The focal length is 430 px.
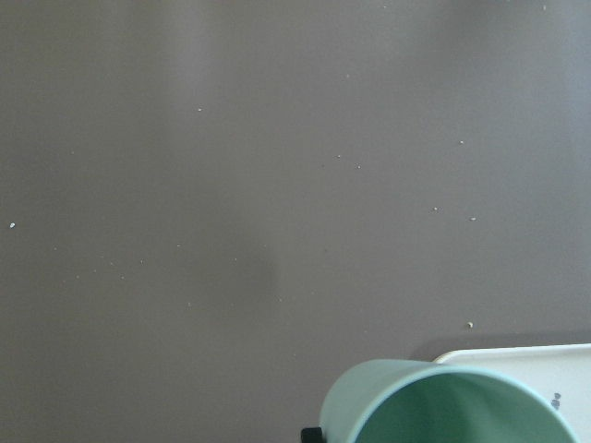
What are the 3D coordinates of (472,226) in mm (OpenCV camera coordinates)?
(137, 2, 335)

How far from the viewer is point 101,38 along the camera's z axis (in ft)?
1.040

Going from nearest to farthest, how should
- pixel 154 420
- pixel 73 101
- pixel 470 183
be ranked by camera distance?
1. pixel 154 420
2. pixel 73 101
3. pixel 470 183

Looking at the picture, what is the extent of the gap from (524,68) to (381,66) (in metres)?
0.126

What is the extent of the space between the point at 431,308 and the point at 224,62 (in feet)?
0.797

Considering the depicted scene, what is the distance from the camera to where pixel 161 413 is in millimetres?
287

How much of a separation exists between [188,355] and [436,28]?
0.322 m

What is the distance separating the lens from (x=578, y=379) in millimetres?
327

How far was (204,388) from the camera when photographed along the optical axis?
0.292m

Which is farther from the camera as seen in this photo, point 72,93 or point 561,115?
point 561,115

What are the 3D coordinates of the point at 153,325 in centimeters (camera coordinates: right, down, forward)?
(-9.7, 6.9, 29.4)

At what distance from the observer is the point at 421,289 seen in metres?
0.322

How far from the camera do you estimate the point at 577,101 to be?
0.364 m

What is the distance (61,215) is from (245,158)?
5.25 inches

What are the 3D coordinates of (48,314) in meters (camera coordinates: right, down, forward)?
(-0.165, 0.060, 0.286)

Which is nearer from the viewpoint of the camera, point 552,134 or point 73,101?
point 73,101

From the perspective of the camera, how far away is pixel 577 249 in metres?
0.344

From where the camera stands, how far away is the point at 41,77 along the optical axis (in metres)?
0.307

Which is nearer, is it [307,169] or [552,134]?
[307,169]

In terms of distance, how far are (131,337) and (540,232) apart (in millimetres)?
319

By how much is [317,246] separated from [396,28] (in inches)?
7.56

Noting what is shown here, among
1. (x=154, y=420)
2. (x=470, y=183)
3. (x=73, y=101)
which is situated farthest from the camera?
(x=470, y=183)

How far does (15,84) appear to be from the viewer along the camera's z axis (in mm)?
304
